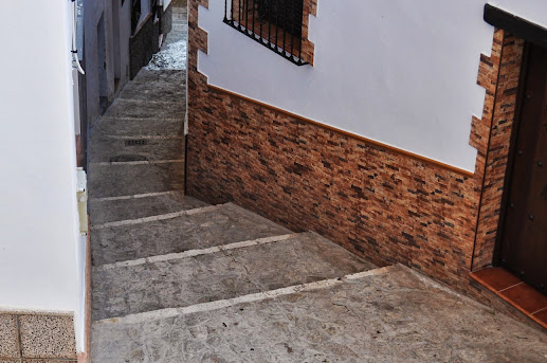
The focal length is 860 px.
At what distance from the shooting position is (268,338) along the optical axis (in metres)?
6.91

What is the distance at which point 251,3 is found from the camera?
1057 cm

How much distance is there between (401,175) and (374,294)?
1231 mm

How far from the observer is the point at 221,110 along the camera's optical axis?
1077 cm

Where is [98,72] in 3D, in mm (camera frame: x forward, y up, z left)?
(16021, 2015, 3227)

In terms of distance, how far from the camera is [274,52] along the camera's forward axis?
9713mm

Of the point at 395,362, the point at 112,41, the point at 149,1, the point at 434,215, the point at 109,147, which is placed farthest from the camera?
the point at 149,1

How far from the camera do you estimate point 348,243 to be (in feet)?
29.9

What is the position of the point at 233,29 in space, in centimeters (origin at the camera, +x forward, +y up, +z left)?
(1040, 183, 48)

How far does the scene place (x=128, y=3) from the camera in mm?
19237

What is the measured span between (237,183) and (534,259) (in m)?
4.29

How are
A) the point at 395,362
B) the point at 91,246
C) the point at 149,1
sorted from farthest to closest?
the point at 149,1, the point at 91,246, the point at 395,362

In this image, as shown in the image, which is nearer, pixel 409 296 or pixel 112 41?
pixel 409 296

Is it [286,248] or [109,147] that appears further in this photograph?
[109,147]

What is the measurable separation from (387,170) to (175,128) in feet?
25.1

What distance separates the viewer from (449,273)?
26.2ft

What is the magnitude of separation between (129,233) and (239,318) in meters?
3.14

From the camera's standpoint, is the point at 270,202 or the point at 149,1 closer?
the point at 270,202

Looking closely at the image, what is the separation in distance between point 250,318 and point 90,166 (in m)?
6.88

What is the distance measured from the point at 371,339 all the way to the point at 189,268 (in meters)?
2.24

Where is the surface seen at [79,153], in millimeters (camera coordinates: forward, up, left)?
(6138, 195, 1372)

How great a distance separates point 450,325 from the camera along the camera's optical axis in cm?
723

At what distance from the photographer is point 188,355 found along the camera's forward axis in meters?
6.57
